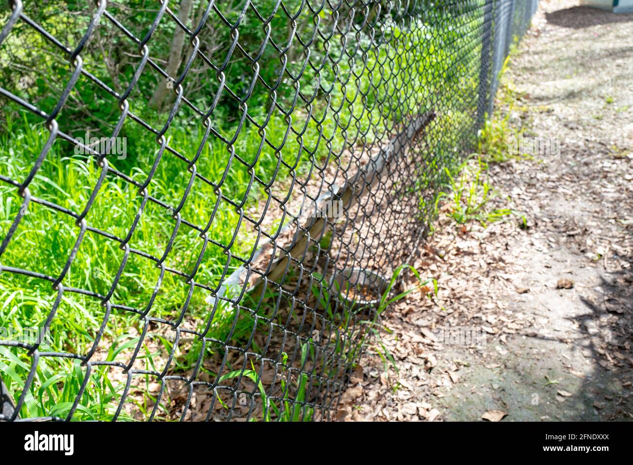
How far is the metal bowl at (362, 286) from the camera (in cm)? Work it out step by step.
Endpoints: (329, 284), (388, 284)
Physical size ≈ 37.4 cm
Size in the image = 388 − 329 = 59 px
Focal length ≈ 510 px
Depth = focal length × physical size / size in the image = 510 × 37.4 / 59 = 323.3 cm
